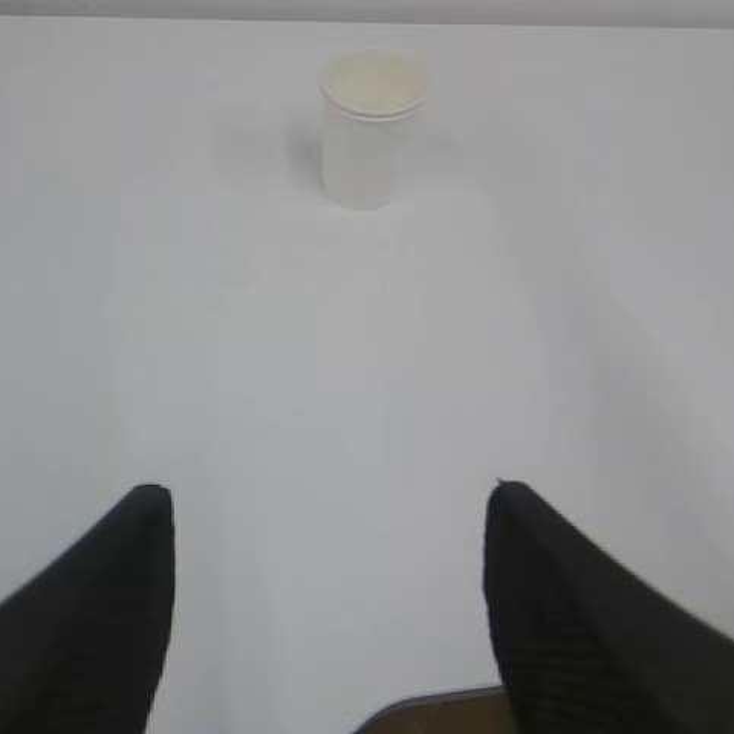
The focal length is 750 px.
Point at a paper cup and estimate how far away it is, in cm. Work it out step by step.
Position in the image: (372, 87)
Endpoints: (374, 51), (374, 207)
Apparent size = 207 - 51 = 156 px
Actual size ~ 10.0 cm
Distance = focal length * actual size / apparent size = 750 * 10.0 / 156 = 48.1 cm
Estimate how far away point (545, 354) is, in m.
0.458
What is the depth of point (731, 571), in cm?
38.0
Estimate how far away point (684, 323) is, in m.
0.484
